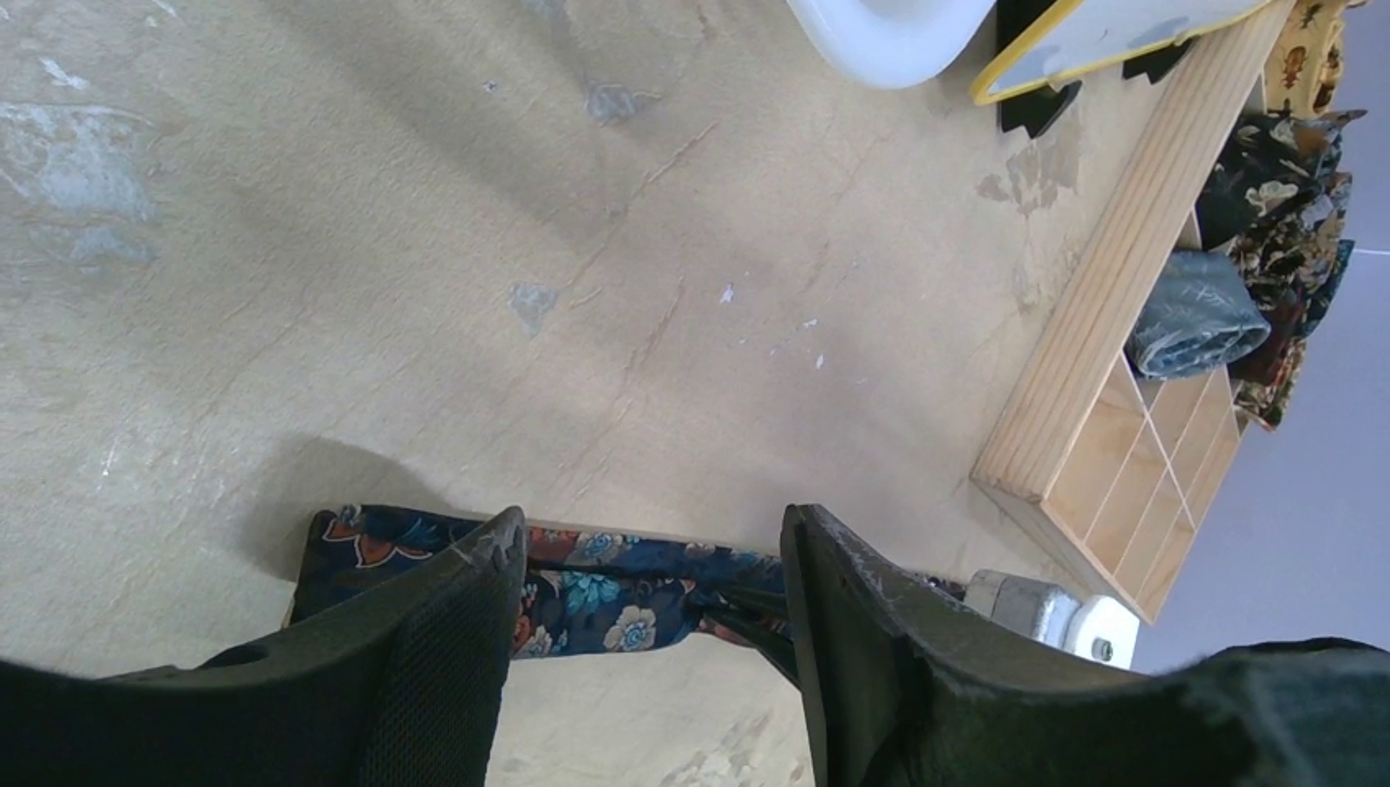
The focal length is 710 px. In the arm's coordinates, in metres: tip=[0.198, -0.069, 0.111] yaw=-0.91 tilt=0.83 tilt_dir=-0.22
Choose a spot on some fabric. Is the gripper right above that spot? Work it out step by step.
Fabric: at (1199, 328)
Where the gripper would land: (468, 392)
Offset right in the picture ~ 0.442 m
Offset up in the picture ~ -0.031 m, after correcting for the viewing angle (in raw pixels, the point is above the landing spot)
Picture right, in the arm's axes = (cos(yaw), sin(yaw)) = (cos(-0.91), sin(-0.91)) = (0.614, -0.790)
Picture up, in the arm's axes = (-sin(yaw), cos(yaw)) = (0.790, 0.614)
Move = offset right * picture right + offset up * picture up = 0.442 * (0.614, -0.790) + (-0.031) * (0.790, 0.614) = (0.247, -0.368) m
Target = tip + move = (0.198, -0.069) + (0.247, -0.368) = (0.445, -0.437) m
Length of the move = sqrt(0.247**2 + (-0.368)**2) = 0.443 m
Lined up (within 0.02 m)? 0.443 >= 0.02, so no
